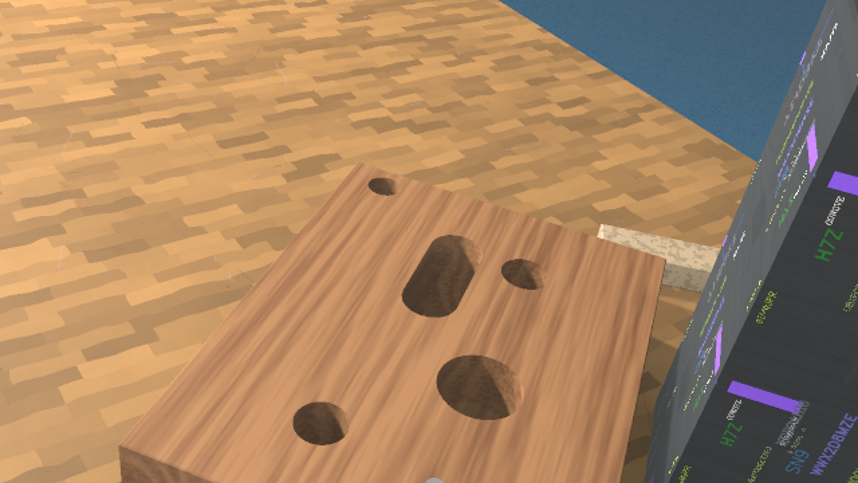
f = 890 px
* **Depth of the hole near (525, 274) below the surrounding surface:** 1.4 centimeters
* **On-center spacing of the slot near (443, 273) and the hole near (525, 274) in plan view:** 3.6 centimeters
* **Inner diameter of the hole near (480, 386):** 3.3 centimeters
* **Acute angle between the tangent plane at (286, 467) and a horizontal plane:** 0°
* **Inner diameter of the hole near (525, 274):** 2.1 centimeters
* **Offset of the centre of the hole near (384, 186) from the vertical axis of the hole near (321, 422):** 15.1 centimeters
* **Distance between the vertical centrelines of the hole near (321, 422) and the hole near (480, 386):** 6.1 centimeters
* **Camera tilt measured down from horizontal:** 36°
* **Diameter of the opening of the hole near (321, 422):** 1.9 centimeters
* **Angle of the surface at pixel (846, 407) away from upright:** 0°
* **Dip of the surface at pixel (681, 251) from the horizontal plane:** 0°
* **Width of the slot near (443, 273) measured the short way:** 2.3 centimeters
